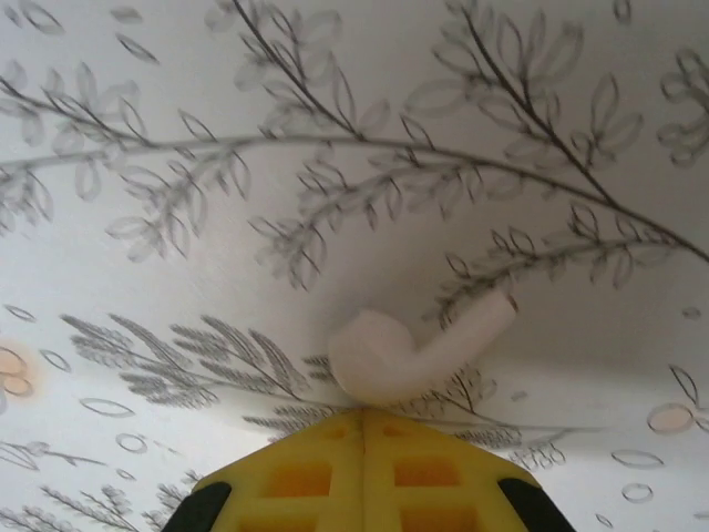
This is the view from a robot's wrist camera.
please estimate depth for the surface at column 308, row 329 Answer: 83mm.
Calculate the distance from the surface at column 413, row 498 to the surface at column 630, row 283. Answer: 52mm.
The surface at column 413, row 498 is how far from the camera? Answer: 60mm.
